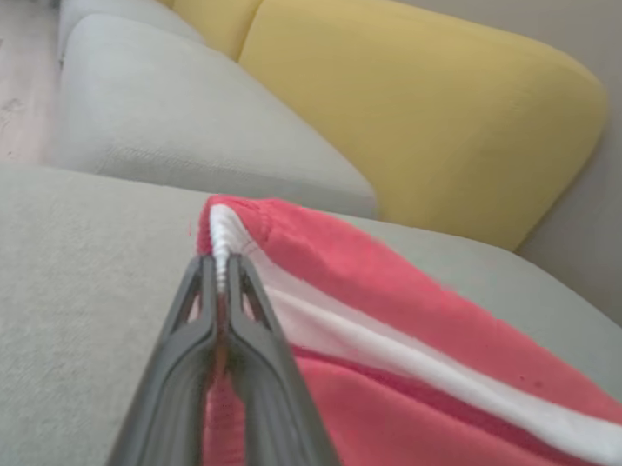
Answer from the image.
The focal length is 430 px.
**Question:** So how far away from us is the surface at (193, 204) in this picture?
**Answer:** It's roughly 0.410 m from the lens.

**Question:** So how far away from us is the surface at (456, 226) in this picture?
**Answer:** It's roughly 0.881 m from the lens.

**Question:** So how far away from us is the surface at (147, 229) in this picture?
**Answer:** It's roughly 0.328 m from the lens.

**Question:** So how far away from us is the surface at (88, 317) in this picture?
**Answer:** It's roughly 0.226 m from the lens.

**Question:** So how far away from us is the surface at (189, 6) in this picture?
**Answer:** It's roughly 2.182 m from the lens.

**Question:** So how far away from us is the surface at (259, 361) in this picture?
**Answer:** It's roughly 0.075 m from the lens.

